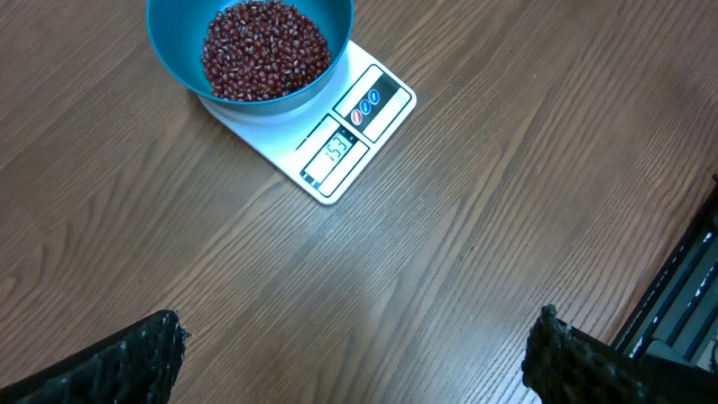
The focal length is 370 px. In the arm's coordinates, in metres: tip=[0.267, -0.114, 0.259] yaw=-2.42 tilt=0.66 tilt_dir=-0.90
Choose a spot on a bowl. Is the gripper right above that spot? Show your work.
Bowl: pixel (180, 70)
Going straight down, the gripper lands at: (348, 292)
Error right in the picture ≈ -0.145 m
Error up in the picture ≈ 0.185 m
Picture right, in the arm's axes = (cos(yaw), sin(yaw)) = (cos(-2.42), sin(-2.42)) = (-0.751, -0.661)
Picture up, in the arm's axes = (-sin(yaw), cos(yaw)) = (0.661, -0.751)
Move = error right * picture right + error up * picture up = -0.145 * (-0.751, -0.661) + 0.185 * (0.661, -0.751) = (0.231, -0.043) m
Goal = tip + move = (0.267, -0.114) + (0.231, -0.043) = (0.498, -0.157) m
Distance to move = sqrt(0.231^2 + (-0.043)^2) = 0.235 m
Lined up (within 0.02 m)? 0.235 >= 0.02, so no
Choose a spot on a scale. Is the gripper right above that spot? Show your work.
Scale: pixel (366, 118)
Going straight down, the gripper lands at: (348, 292)
Error right in the picture ≈ 0.016 m
Error up in the picture ≈ 0.174 m
Picture right, in the arm's axes = (cos(yaw), sin(yaw)) = (cos(-2.42), sin(-2.42)) = (-0.751, -0.661)
Picture up, in the arm's axes = (-sin(yaw), cos(yaw)) = (0.661, -0.751)
Move = error right * picture right + error up * picture up = 0.016 * (-0.751, -0.661) + 0.174 * (0.661, -0.751) = (0.103, -0.141) m
Goal = tip + move = (0.267, -0.114) + (0.103, -0.141) = (0.370, -0.255) m
Distance to move = sqrt(0.103^2 + (-0.141)^2) = 0.175 m
Lined up (within 0.02 m)? 0.175 >= 0.02, so no
